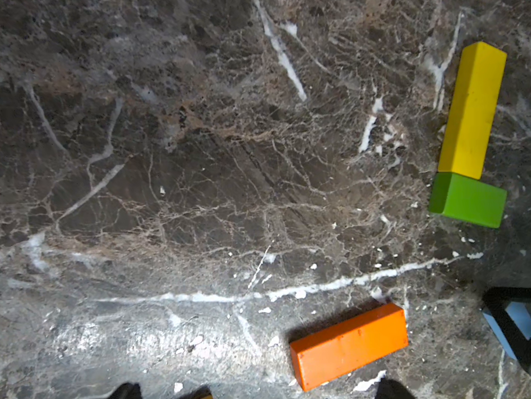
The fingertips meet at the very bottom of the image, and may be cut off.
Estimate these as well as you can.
(1) Find the depth of the yellow block at (472, 110). Roughly is fine.
Solution: about 9 inches
(2) Depth to the green block at (468, 200), please. Roughly is fine.
Solution: about 9 inches
(3) Shift the hand to face the yellow block at (472, 110): how much over and up or down? Roughly is fine.
Solution: right by 6 inches, up by 2 inches
(4) Am I to the right of the green block at (468, 200), meaning I should slide left?
Solution: nope
